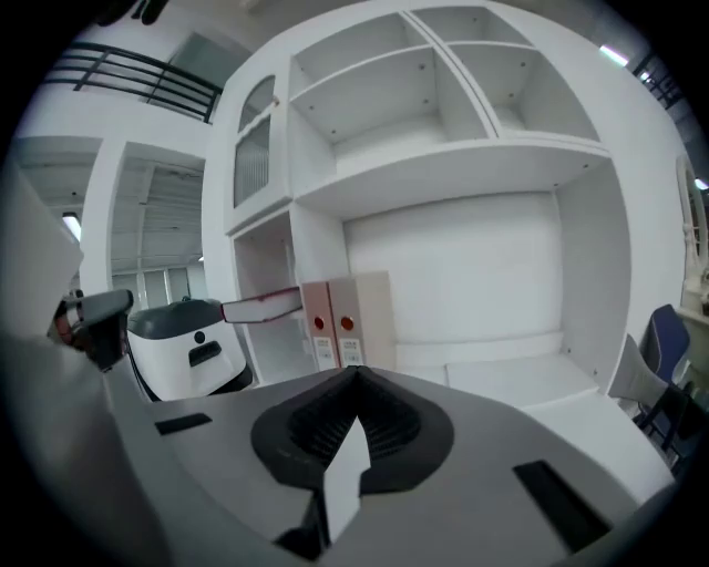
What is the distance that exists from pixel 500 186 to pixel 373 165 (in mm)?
346

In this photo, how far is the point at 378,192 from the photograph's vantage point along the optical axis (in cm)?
35.1

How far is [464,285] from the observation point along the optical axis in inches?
17.18

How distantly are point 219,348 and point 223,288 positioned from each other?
498 millimetres

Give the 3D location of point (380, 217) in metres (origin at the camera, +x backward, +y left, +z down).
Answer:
(-0.507, -0.071, -0.212)

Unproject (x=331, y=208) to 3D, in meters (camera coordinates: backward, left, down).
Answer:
(-0.416, 0.070, -0.199)

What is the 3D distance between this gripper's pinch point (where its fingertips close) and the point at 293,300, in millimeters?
314

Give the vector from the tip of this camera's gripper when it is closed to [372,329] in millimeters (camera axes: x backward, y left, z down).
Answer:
(-237, -38, 42)

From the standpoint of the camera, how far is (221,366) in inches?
24.18

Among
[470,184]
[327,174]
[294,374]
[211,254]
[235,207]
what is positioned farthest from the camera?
[211,254]

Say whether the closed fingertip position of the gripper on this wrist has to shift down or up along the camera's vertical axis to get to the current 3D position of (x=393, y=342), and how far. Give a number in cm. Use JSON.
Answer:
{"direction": "down", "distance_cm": 13.3}

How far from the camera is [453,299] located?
45.3 centimetres

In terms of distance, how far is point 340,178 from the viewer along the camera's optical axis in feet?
0.919

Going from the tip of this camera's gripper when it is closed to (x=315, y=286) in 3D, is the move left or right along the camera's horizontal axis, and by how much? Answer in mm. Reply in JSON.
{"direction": "left", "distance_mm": 76}

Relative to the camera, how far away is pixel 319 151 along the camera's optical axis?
431 mm

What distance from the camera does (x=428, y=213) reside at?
45.1 centimetres

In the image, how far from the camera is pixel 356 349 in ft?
1.003

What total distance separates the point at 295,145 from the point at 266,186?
12.7 centimetres

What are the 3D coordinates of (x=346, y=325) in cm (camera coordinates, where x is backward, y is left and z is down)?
(-30.8, 2.2, 7.7)

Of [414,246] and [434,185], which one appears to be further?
[414,246]

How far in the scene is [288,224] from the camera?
16.90 inches

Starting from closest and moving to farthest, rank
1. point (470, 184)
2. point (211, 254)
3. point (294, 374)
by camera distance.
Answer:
point (470, 184), point (294, 374), point (211, 254)

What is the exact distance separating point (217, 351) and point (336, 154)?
38.90 inches

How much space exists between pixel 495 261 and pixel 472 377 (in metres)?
0.330

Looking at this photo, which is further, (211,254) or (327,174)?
(211,254)

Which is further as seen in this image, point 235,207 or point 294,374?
point 294,374

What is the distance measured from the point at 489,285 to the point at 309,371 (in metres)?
0.655
